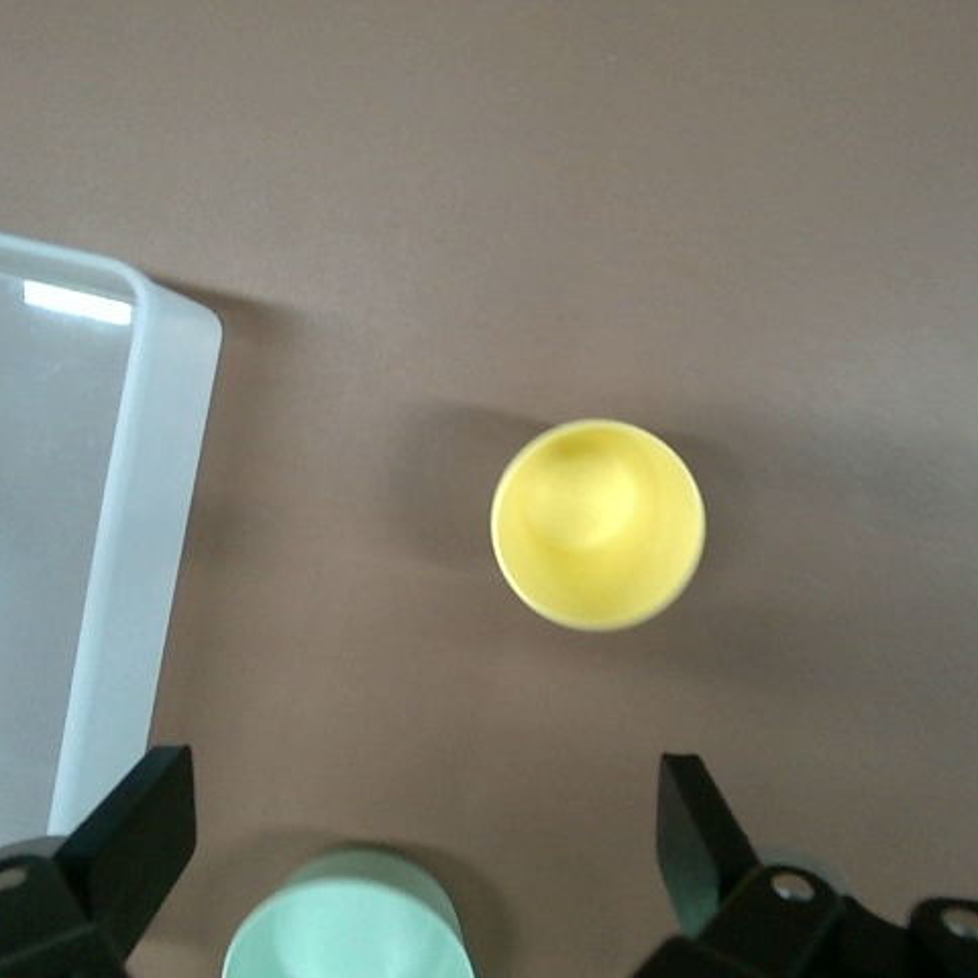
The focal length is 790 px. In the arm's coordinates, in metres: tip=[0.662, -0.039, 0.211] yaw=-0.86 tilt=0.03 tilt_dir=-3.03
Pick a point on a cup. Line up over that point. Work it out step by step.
Cup: at (598, 526)
Going straight down, the gripper lands at: (464, 576)
Error right in the image ≈ 0.063 m
Error up in the image ≈ 0.024 m
Image right, in the arm's axes = (cos(yaw), sin(yaw)) = (cos(-0.86), sin(-0.86)) = (0.652, -0.758)
Image up, in the arm's axes = (-sin(yaw), cos(yaw)) = (0.758, 0.652)
Move = error right × image right + error up × image up = 0.063 × (0.652, -0.758) + 0.024 × (0.758, 0.652) = (0.059, -0.032) m
New position = tip + move = (0.662, -0.039) + (0.059, -0.032) = (0.721, -0.071) m
Distance to move = √(0.059² + (-0.032)²) = 0.067 m
Lined up already (within 0.02 m)? 0.067 ≥ 0.02, so no
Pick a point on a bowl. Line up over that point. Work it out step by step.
Bowl: at (345, 921)
Going straight down, the gripper lands at: (464, 576)
Error right in the image ≈ -0.064 m
Error up in the image ≈ -0.180 m
Image right, in the arm's axes = (cos(yaw), sin(yaw)) = (cos(-0.86), sin(-0.86)) = (0.652, -0.758)
Image up, in the arm's axes = (-sin(yaw), cos(yaw)) = (0.758, 0.652)
Move = error right × image right + error up × image up = -0.064 × (0.652, -0.758) + (-0.180) × (0.758, 0.652) = (-0.178, -0.069) m
New position = tip + move = (0.662, -0.039) + (-0.178, -0.069) = (0.484, -0.108) m
Distance to move = √((-0.178)² + (-0.069)²) = 0.191 m
Lined up already (within 0.02 m)? 0.191 ≥ 0.02, so no
